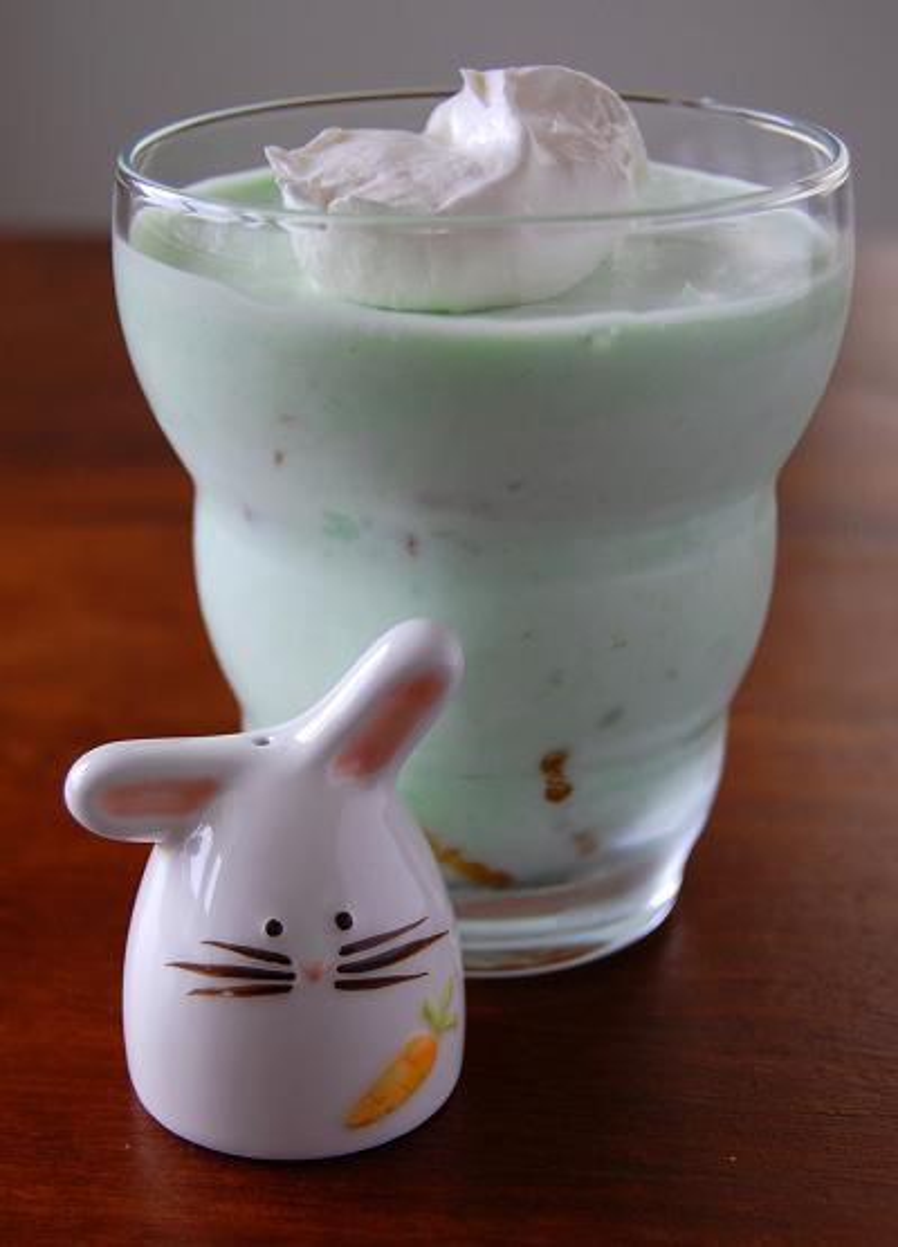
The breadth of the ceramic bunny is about 3.4 centimeters.
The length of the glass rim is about 8.3 centimeters.
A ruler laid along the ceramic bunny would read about 5.6 centimeters.
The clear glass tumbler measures 7.7 centimeters across.
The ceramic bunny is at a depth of 32.3 centimeters.
